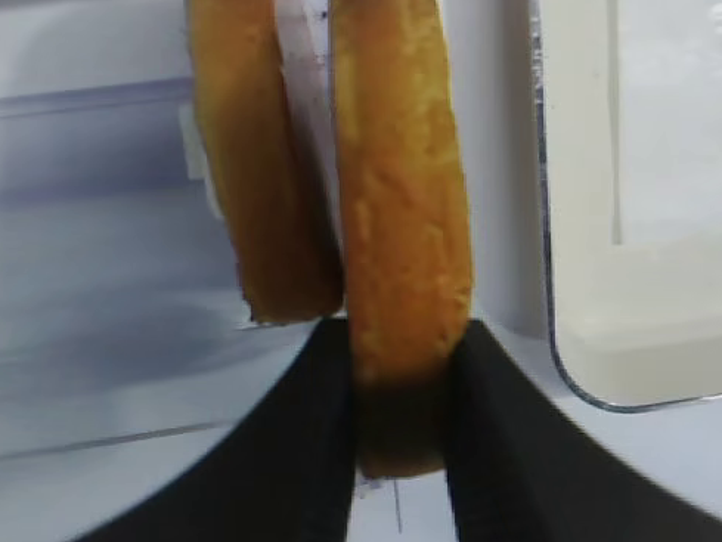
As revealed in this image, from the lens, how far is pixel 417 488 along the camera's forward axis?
10.93 inches

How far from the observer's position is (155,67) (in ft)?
0.741

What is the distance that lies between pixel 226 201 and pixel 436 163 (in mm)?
56

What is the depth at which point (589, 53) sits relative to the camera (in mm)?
227

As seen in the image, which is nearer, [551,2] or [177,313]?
[551,2]

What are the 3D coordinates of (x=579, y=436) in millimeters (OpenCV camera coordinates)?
(25, 18, 82)

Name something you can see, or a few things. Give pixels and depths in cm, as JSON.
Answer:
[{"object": "bun halves", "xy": [399, 285], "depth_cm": 10.1}]

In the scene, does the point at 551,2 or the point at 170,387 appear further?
the point at 170,387

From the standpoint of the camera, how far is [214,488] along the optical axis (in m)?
0.073

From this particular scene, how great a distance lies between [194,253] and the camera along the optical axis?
0.246 meters

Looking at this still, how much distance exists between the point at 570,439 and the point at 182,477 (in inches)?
1.63

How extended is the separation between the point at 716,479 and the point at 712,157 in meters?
0.127

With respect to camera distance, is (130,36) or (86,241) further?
(86,241)

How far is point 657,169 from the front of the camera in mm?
241

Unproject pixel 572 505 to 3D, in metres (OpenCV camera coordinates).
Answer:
(0.019, 0.021, 0.067)

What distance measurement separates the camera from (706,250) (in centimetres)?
25.2

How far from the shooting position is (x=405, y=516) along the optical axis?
0.281m

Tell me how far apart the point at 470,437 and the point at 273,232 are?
0.213 ft
